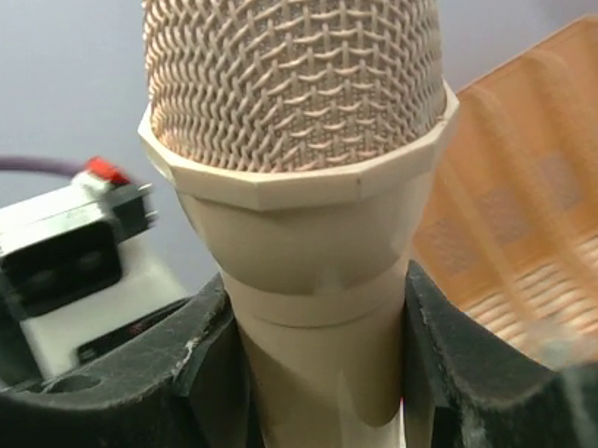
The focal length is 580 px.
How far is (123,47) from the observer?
69.1cm

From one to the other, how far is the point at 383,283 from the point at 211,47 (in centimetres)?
4.9

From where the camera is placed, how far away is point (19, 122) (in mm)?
691

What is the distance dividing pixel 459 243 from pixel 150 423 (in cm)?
72.3

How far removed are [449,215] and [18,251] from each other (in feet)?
1.964

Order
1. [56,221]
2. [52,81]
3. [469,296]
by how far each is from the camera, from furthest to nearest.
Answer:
[469,296] → [52,81] → [56,221]

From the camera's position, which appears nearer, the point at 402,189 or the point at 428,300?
the point at 402,189

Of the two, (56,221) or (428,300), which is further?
(56,221)

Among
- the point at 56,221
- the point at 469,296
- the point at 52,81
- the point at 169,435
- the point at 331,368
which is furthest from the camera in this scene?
the point at 469,296

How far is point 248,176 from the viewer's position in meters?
0.083

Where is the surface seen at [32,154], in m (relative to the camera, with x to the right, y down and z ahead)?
(-0.310, -0.083, 0.703)

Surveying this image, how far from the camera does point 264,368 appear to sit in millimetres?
112

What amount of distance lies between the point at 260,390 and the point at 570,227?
73.0 cm

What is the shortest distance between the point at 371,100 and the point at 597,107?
0.709m

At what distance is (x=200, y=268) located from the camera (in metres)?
0.734

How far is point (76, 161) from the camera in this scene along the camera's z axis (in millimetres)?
712

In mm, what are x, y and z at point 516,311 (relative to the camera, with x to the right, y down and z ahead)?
(279, 112, 717)

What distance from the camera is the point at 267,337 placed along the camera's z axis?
0.346 feet

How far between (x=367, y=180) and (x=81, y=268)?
6.91 inches

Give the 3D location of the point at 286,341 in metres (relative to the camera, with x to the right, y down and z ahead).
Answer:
(-0.002, 0.021, 0.104)

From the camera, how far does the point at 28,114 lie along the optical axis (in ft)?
2.268

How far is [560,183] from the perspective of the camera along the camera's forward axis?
2.363ft

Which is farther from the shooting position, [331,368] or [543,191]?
[543,191]
